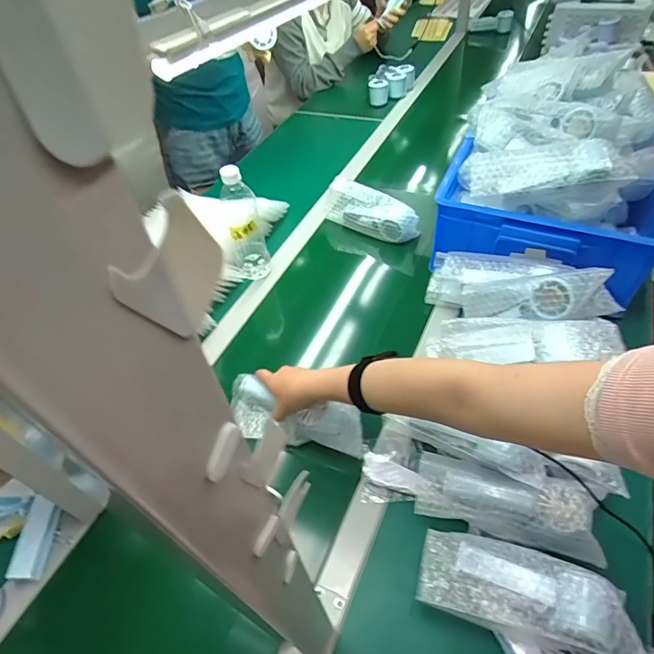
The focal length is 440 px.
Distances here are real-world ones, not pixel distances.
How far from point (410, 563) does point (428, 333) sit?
429 mm

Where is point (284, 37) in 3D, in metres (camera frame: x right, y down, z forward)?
(-0.131, -0.884, 1.348)

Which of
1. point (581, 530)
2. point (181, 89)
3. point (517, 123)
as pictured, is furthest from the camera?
point (181, 89)

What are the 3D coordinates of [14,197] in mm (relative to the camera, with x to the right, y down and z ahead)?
(-44, -18, 62)

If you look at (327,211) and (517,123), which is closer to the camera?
(517,123)

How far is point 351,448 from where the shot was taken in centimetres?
59.6

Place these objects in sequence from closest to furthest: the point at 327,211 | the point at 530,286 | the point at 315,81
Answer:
the point at 530,286, the point at 327,211, the point at 315,81

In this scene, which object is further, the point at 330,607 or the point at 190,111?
the point at 190,111

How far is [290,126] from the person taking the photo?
1.280 metres

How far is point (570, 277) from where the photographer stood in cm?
56.7

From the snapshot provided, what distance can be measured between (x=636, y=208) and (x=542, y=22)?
101.2 cm

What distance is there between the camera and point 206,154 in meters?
1.204

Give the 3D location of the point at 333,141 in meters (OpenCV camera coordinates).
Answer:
(0.018, -0.555, 1.317)

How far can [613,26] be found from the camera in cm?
117.9

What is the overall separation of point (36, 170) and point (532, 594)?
543mm

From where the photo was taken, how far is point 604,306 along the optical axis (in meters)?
0.580

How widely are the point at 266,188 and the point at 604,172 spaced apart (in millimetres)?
1036

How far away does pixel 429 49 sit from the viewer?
1.463 metres

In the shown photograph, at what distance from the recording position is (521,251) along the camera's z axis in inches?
28.40

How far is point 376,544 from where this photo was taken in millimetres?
524

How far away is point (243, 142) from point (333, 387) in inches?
38.03

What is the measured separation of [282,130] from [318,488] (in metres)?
1.034

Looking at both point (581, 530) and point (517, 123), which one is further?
point (517, 123)
